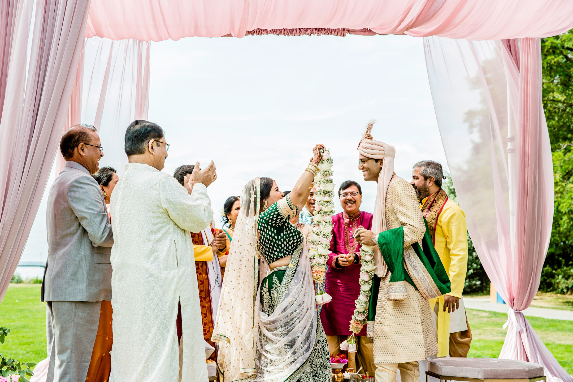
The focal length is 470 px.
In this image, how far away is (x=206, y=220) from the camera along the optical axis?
2.60 m

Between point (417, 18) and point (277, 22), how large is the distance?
3.77 ft

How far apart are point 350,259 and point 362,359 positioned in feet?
3.10

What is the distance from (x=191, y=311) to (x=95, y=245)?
78 cm

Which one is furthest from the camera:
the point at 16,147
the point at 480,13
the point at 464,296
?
the point at 464,296

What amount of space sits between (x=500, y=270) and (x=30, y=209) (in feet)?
12.6

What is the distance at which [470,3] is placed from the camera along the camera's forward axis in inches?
146

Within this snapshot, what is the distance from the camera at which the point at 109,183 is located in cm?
372

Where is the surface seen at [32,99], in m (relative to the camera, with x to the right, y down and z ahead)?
(-1.41, -0.51, 2.64)

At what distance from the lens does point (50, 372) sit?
109 inches

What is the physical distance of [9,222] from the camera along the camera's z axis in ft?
8.34

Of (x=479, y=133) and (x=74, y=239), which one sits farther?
(x=479, y=133)

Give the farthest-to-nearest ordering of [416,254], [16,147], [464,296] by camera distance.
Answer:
[464,296] → [416,254] → [16,147]

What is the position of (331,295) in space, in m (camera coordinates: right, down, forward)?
(0.41, 0.95, 4.30)

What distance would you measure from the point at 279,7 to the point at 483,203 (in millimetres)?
2520

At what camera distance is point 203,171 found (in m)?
2.81

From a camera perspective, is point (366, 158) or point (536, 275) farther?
point (536, 275)

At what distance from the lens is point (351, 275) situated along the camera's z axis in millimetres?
4281

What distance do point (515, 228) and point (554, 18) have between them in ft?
5.86

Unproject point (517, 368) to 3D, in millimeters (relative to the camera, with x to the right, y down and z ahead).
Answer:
(1527, 1170, 3133)

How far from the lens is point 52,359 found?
9.11 feet

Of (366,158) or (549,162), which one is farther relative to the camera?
(549,162)

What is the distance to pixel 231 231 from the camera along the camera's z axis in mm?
4523
